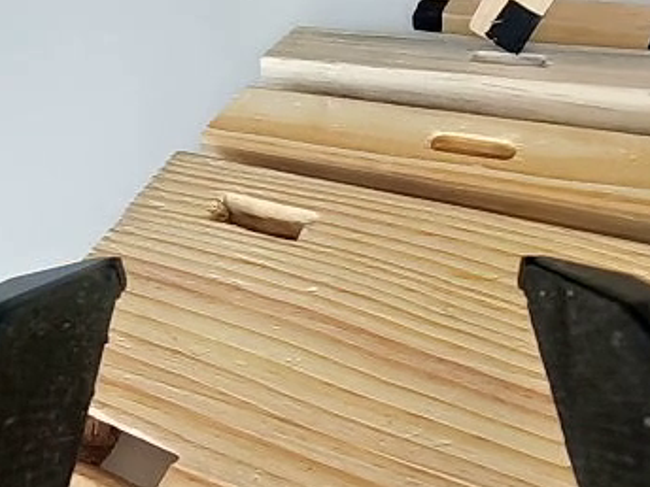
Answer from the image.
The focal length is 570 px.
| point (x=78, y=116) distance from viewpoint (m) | 0.286 |
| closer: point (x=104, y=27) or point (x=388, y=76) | point (x=388, y=76) |
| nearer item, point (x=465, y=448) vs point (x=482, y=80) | point (x=465, y=448) |
